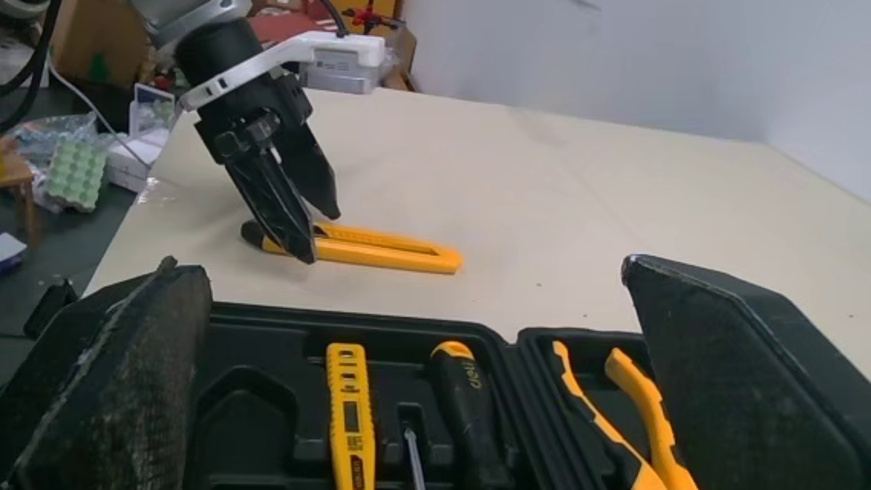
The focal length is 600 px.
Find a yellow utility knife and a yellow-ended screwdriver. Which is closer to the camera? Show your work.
Yellow utility knife: pixel (345, 244), depth ≈ 38.0 cm
Yellow-ended screwdriver: pixel (352, 427), depth ≈ 23.9 cm
Depths: 23.9 < 38.0
Answer: yellow-ended screwdriver
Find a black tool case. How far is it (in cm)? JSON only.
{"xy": [155, 446], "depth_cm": 7.0}
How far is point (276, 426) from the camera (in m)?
0.246
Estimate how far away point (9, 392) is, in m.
0.058
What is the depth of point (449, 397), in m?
0.261
